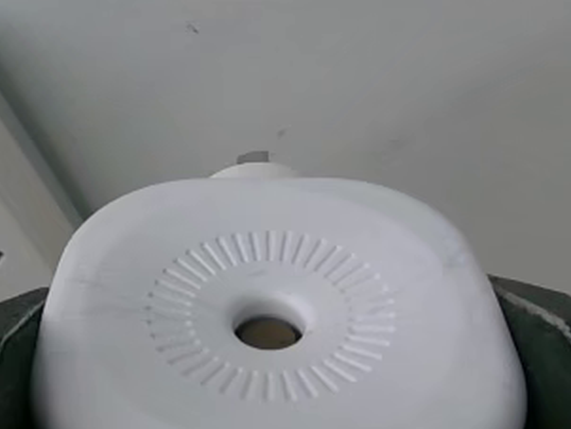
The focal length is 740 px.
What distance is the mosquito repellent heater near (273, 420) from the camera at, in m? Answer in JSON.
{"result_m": 0.076}
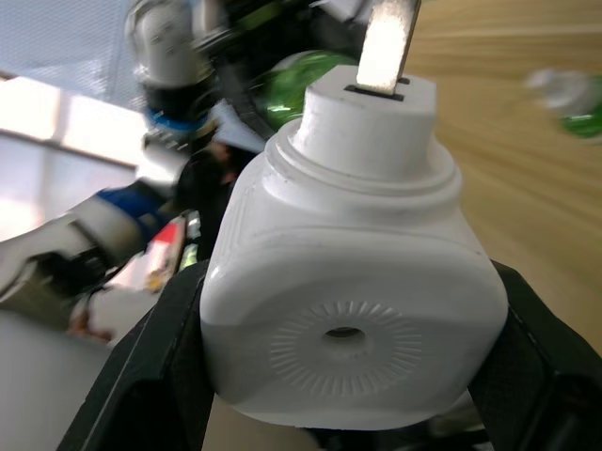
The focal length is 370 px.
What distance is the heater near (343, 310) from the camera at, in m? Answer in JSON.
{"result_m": 0.066}
